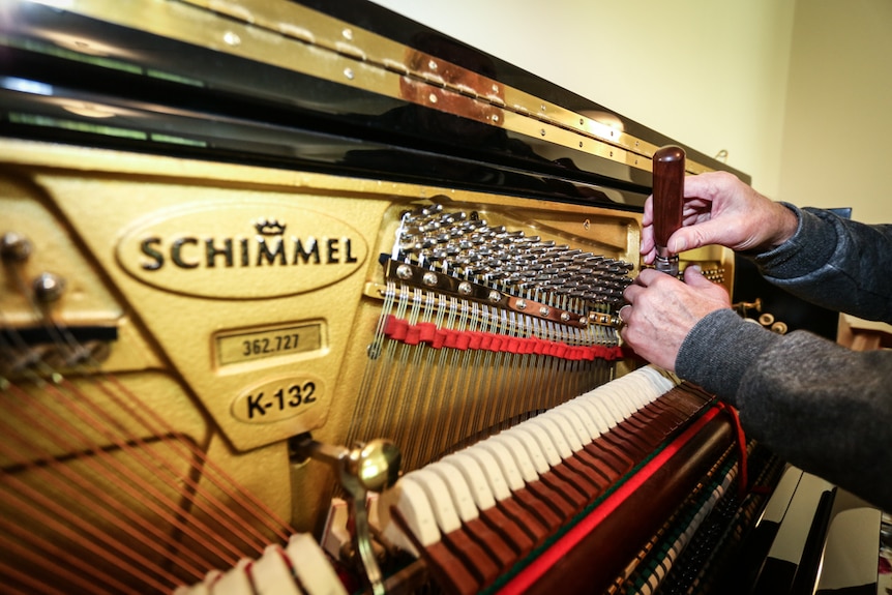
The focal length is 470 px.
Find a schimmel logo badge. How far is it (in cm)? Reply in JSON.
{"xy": [241, 251], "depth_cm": 29.0}
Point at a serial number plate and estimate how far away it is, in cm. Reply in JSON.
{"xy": [268, 344], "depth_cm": 31.1}
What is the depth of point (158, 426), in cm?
28.4
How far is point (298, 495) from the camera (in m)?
0.34
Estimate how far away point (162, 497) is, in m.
0.29
